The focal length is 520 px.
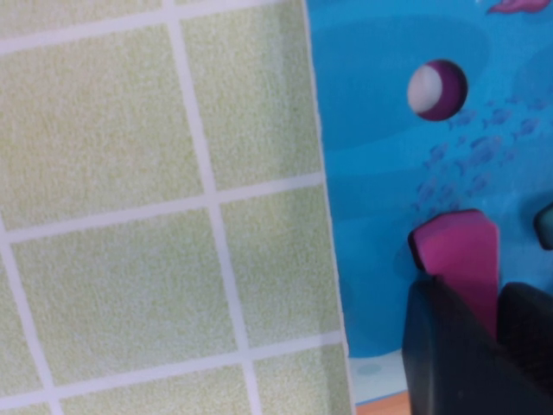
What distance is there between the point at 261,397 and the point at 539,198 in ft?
0.26

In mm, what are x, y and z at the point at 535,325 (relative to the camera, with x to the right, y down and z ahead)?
(46, 20, 94)

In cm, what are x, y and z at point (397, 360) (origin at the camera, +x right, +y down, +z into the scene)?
(2.8, 3.5, 12.5)

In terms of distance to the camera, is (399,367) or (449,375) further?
(399,367)

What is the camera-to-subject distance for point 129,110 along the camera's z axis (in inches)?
4.59

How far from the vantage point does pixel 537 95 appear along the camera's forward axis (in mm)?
111

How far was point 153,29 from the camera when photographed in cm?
11.3

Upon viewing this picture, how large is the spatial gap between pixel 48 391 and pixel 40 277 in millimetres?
29

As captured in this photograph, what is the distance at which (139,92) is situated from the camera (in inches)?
4.56

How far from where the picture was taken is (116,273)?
4.89 inches

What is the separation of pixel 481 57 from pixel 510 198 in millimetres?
31

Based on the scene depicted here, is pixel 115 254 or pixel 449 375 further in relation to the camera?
pixel 115 254

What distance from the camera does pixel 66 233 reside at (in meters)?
0.12

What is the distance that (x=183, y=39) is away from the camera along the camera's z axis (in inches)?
4.48

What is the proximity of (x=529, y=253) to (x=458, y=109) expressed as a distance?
36mm

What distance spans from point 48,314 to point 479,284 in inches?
3.90

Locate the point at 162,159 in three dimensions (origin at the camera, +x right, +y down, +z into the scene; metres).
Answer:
(-0.026, -0.012, 0.119)

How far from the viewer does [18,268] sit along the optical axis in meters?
0.12

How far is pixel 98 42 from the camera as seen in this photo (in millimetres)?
113
